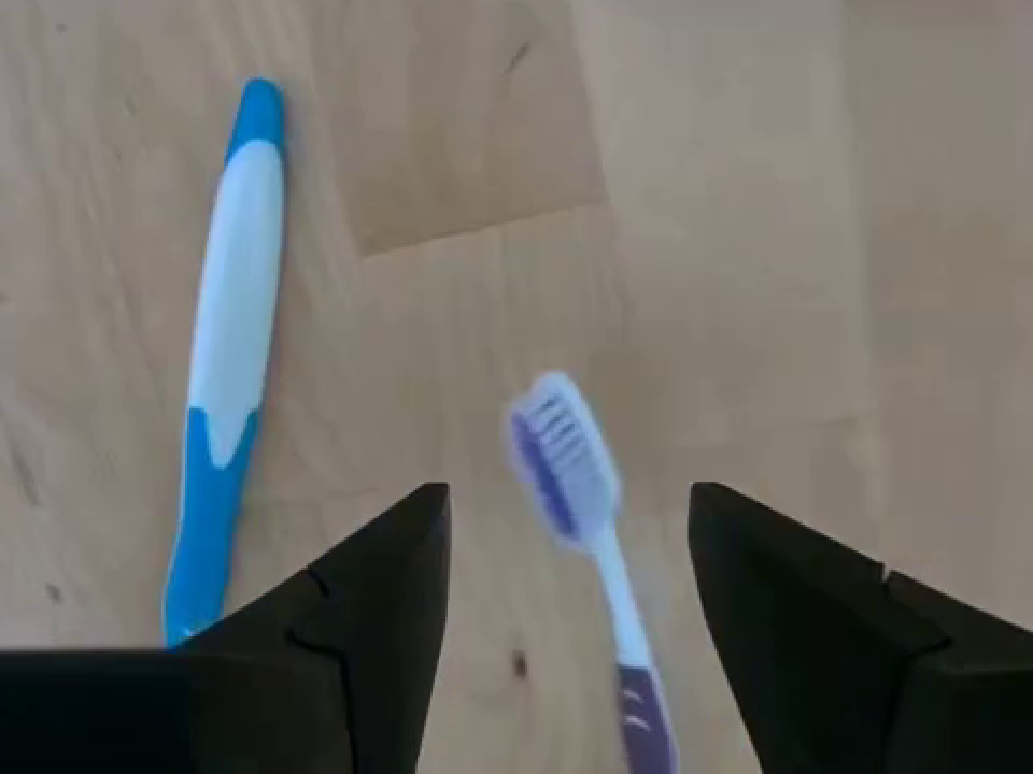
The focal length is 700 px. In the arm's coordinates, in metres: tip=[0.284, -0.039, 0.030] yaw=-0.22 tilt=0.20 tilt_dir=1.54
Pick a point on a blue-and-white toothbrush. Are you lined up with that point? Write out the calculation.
Blue-and-white toothbrush: pixel (224, 342)
Spot straight below the gripper: (561, 456)
Error right in the image ≈ -0.063 m
Error up in the image ≈ 0.025 m
Image right, in the arm's axes = (cos(yaw), sin(yaw)) = (cos(-0.22), sin(-0.22)) = (0.976, -0.218)
Image up, in the arm's axes = (-sin(yaw), cos(yaw)) = (0.218, 0.976)
Move = error right × image right + error up × image up = -0.063 × (0.976, -0.218) + 0.025 × (0.218, 0.976) = (-0.056, 0.038) m
Target = tip + move = (0.284, -0.039) + (-0.056, 0.038) = (0.228, -0.001) m
Distance to move = √((-0.056)² + 0.038²) = 0.068 m
Lined up (within 0.02 m)? 0.068 ≥ 0.02, so no
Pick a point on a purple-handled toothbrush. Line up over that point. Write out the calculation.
Purple-handled toothbrush: pixel (579, 527)
Spot straight below the gripper: (561, 456)
Error right in the image ≈ 0.004 m
Error up in the image ≈ -0.015 m
Image right, in the arm's axes = (cos(yaw), sin(yaw)) = (cos(-0.22), sin(-0.22)) = (0.976, -0.218)
Image up, in the arm's axes = (-sin(yaw), cos(yaw)) = (0.218, 0.976)
Move = error right × image right + error up × image up = 0.004 × (0.976, -0.218) + (-0.015) × (0.218, 0.976) = (0.001, -0.016) m
Target = tip + move = (0.284, -0.039) + (0.001, -0.016) = (0.285, -0.055) m
Distance to move = √(0.001² + (-0.016)²) = 0.016 m
Lined up to begin with (within 0.02 m)? 0.016 < 0.02, so yes
